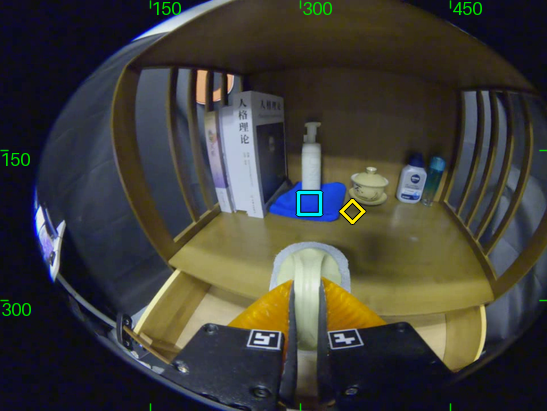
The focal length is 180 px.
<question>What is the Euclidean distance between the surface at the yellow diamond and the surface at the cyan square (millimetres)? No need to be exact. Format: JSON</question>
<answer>{"estimate_mm": 91}</answer>
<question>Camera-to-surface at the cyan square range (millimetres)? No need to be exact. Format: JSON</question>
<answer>{"estimate_mm": 360}</answer>
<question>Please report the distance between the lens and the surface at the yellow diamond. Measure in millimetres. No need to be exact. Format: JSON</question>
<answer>{"estimate_mm": 352}</answer>
